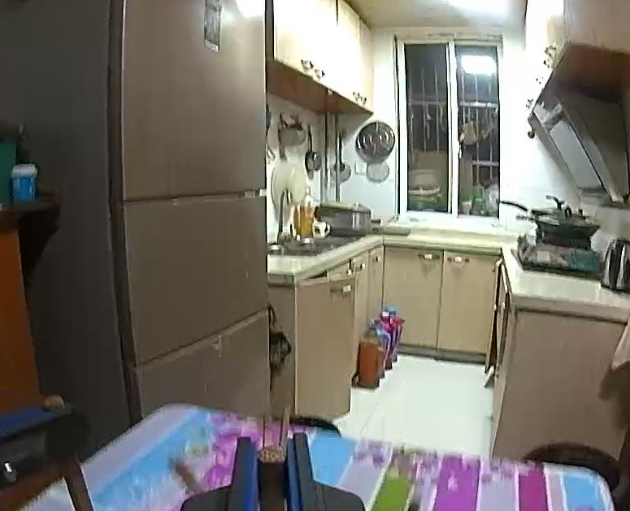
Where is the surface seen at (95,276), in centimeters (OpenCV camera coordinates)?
(-46.9, 3.5, 99.9)

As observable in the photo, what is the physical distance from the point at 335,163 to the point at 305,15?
1508 mm

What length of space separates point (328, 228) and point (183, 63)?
218.3 cm

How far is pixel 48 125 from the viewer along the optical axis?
1020mm

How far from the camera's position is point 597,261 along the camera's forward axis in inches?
77.20

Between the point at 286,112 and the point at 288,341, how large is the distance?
164.1 cm

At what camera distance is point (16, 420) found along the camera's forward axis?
13.7 cm

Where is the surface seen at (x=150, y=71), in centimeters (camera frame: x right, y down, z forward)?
(-33.4, -40.1, 96.7)

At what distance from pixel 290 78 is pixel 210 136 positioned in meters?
1.35

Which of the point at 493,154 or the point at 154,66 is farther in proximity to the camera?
the point at 493,154

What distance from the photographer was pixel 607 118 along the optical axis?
6.338 feet

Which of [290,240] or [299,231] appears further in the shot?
[299,231]

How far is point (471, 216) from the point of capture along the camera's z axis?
358.8 cm

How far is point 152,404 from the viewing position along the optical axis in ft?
3.37

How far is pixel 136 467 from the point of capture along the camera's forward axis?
658mm

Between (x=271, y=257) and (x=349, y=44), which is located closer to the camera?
(x=271, y=257)

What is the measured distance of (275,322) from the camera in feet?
6.36
